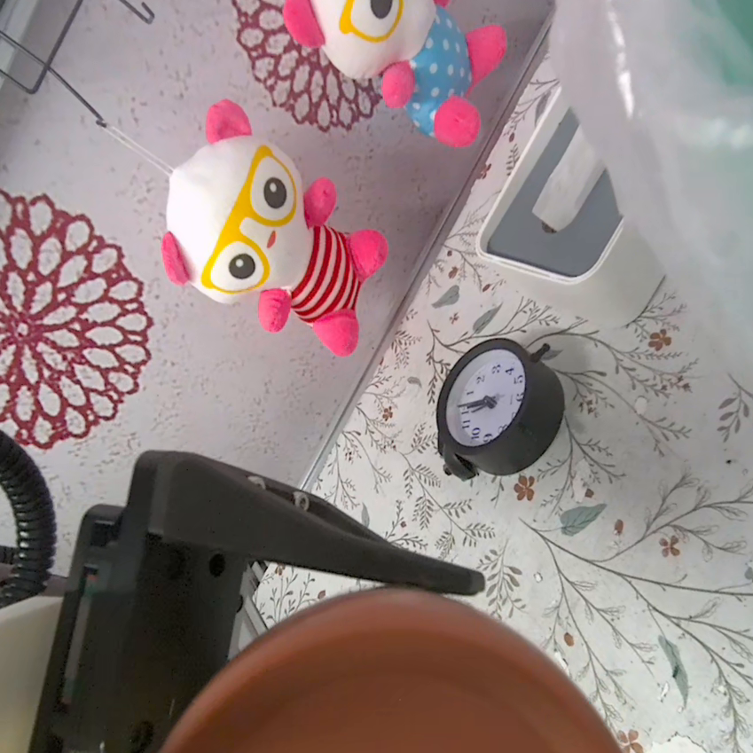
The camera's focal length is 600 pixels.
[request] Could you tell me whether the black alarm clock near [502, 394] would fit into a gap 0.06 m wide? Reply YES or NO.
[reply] NO
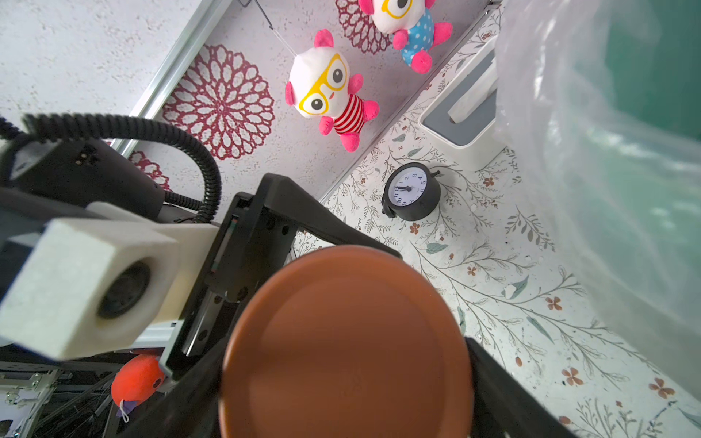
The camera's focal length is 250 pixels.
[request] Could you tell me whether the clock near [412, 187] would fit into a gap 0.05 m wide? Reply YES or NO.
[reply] NO
